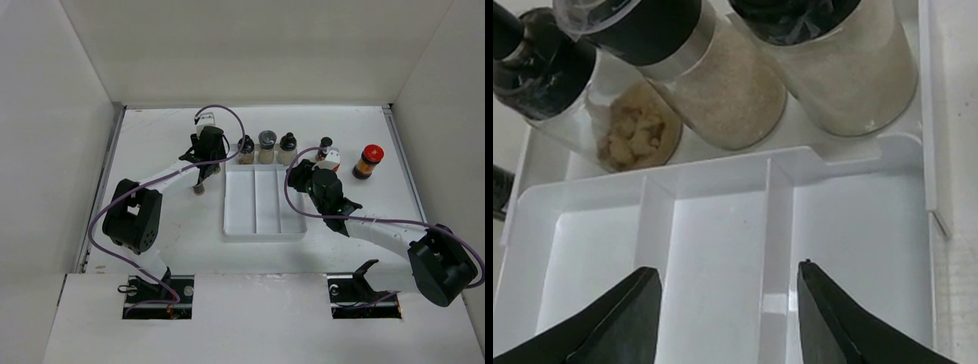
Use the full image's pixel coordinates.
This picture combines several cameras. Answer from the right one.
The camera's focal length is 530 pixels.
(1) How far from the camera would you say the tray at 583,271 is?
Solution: 0.352 metres
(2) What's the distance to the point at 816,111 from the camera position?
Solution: 0.282 metres
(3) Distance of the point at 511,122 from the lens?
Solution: 0.458 metres
